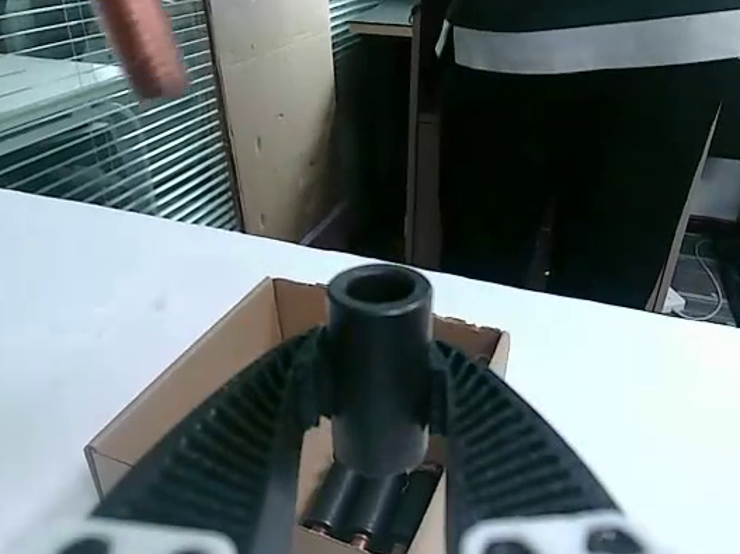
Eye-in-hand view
| depth order pixel <489, 13> vs pixel <405, 366> - farther | Pixel <489, 13>. |
| pixel <709, 209> vs pixel <282, 11> closest | Pixel <282, 11>. |
| pixel <282, 11> to pixel <709, 209> dist | 42.9 inches. |
| point-to-point distance pixel <591, 285>–pixel <143, 163> | 27.8 inches. |
